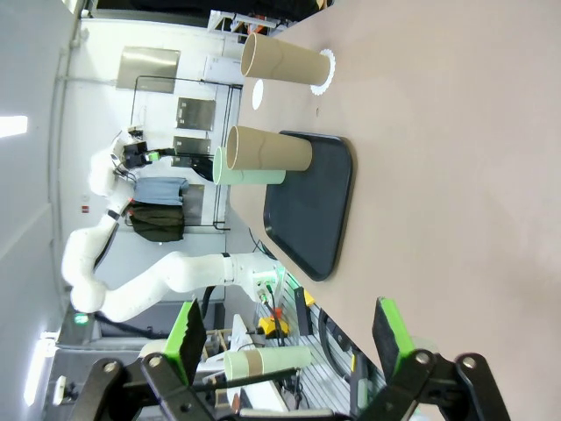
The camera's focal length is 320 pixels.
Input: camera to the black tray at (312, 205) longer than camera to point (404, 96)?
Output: yes
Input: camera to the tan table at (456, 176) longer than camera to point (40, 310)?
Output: no
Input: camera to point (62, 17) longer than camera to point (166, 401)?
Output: yes
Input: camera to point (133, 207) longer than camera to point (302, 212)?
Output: yes
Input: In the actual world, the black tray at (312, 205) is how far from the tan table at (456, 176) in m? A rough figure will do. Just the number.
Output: 0.33
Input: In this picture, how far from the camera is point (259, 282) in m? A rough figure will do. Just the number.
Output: 1.08
